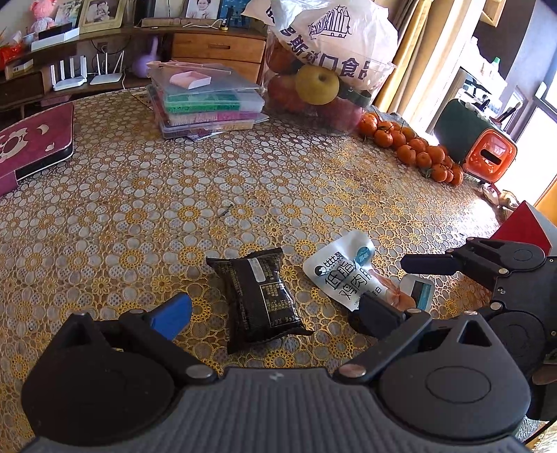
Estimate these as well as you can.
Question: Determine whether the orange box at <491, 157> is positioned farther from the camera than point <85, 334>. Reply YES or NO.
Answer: YES

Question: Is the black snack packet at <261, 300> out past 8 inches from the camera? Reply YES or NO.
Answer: NO

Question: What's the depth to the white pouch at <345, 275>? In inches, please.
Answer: Somewhere near 7.9 inches.

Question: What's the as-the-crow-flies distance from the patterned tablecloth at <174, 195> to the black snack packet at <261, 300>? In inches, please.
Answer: Roughly 5.5 inches.

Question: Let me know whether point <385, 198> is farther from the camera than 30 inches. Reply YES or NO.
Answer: NO

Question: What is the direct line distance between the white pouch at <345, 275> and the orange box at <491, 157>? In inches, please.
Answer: About 20.9 inches.

